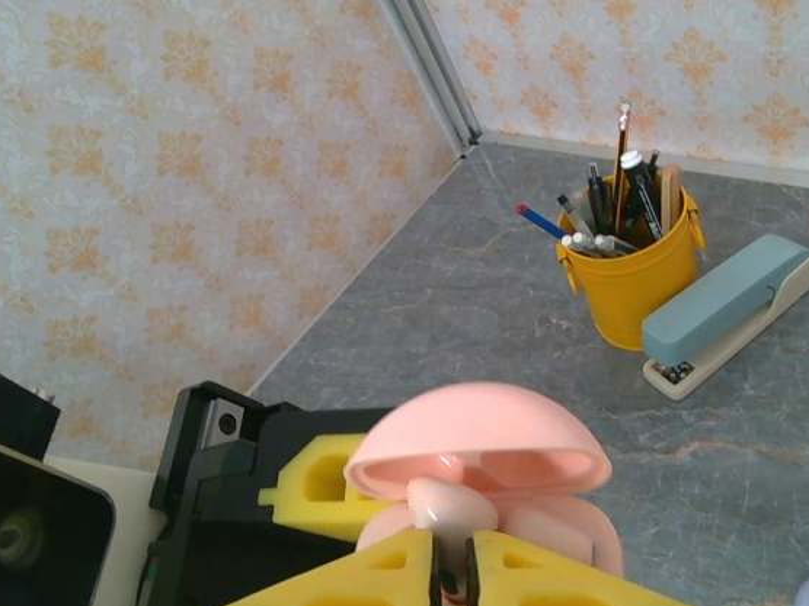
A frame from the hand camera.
Question: If the gripper slid straight sideways into the grey-blue stapler, which side of the grey-blue stapler, as the camera sees it, would not take the hit, left or right?
Answer: Right.

Question: Between saying the grey-blue stapler is on the photo's right and saying it is on the photo's left, which is the mistake, the second or the first?
Answer: The second.

